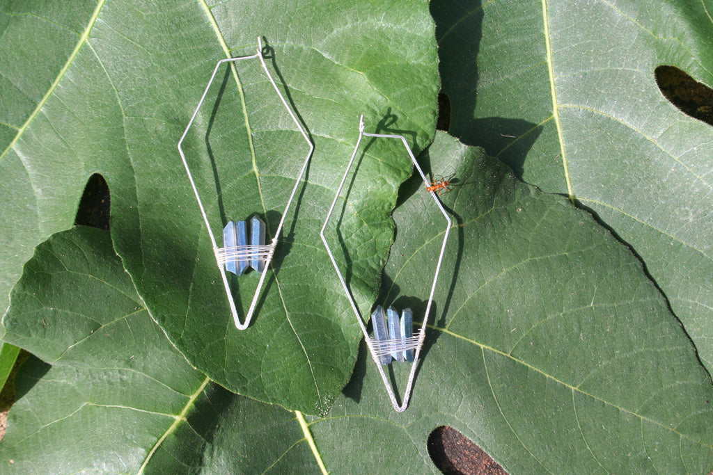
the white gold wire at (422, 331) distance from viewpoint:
18cm
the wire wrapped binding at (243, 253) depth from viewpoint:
17cm
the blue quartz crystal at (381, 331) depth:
18cm
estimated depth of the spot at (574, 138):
19cm
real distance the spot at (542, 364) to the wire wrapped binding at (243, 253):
8cm
